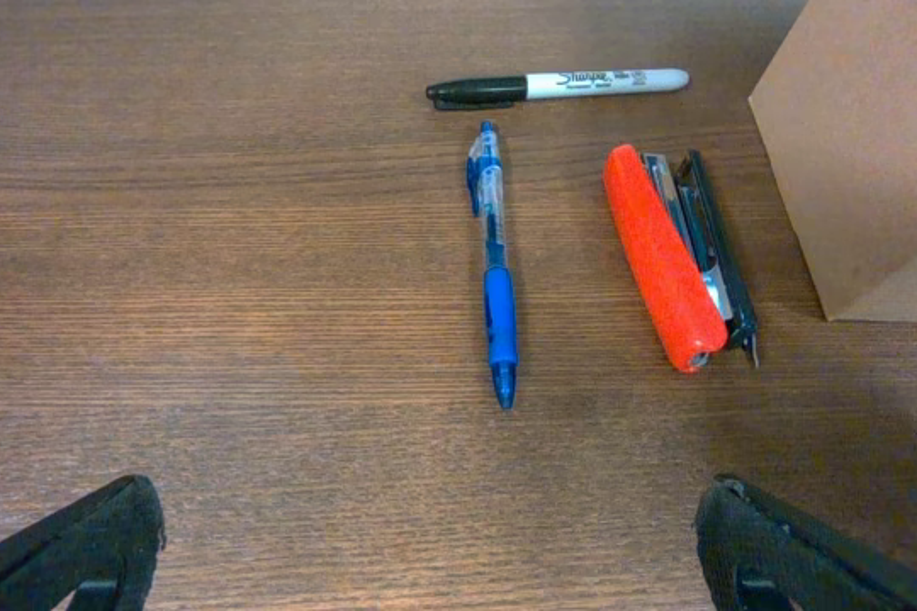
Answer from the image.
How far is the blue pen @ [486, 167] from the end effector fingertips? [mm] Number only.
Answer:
186
